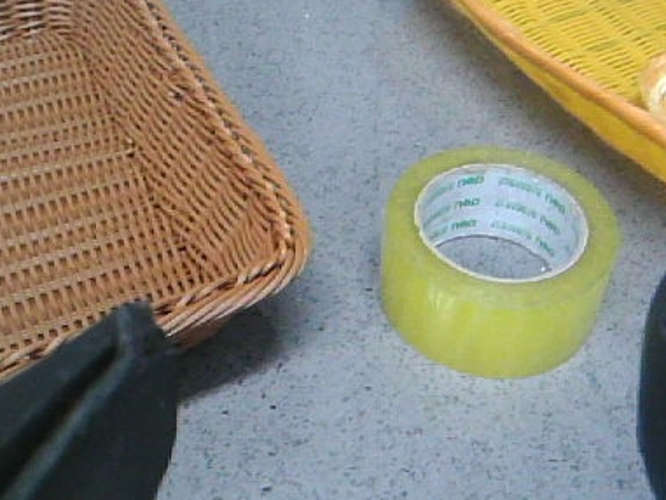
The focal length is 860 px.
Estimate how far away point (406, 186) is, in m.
0.41
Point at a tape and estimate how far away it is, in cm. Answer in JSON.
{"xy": [500, 243], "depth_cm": 46.1}
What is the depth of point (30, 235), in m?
0.41
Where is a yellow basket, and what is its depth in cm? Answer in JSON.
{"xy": [581, 30], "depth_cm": 62.5}
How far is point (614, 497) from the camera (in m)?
0.35
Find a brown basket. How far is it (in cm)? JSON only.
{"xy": [69, 170], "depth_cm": 45.4}
